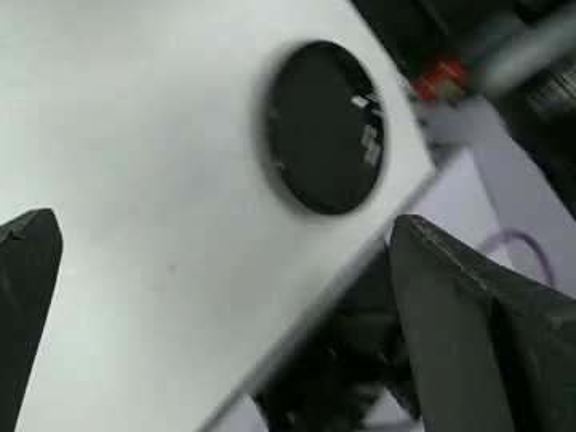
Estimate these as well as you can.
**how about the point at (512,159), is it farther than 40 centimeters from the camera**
Yes.

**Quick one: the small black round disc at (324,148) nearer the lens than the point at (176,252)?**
No.

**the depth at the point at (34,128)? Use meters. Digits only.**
0.365

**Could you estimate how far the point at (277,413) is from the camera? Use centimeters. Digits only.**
49.4

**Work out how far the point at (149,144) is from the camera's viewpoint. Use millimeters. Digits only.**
424

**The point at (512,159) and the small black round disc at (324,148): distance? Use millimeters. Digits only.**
265

